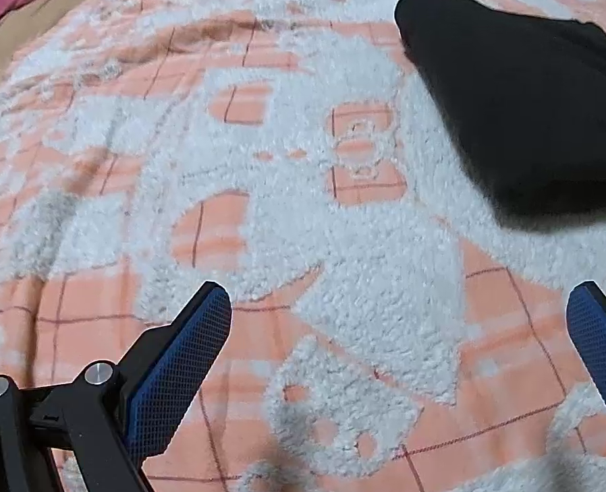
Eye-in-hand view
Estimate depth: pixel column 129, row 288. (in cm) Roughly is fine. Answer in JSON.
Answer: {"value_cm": 20}
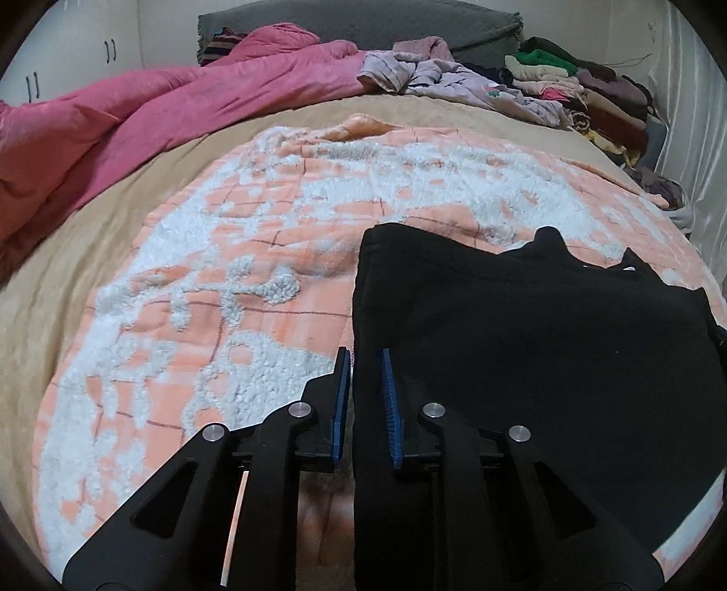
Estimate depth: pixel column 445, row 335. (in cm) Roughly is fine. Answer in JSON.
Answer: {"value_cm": 12}
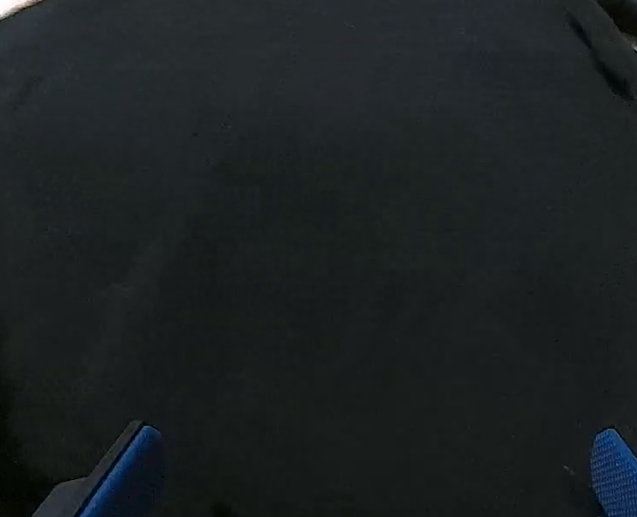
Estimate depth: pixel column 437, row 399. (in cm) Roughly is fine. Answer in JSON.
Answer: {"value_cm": 12}
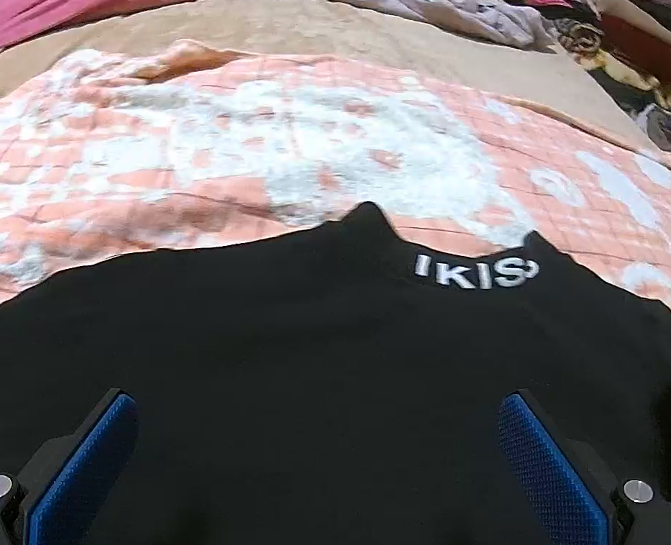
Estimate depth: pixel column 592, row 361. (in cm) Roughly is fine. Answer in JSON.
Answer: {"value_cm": 24}
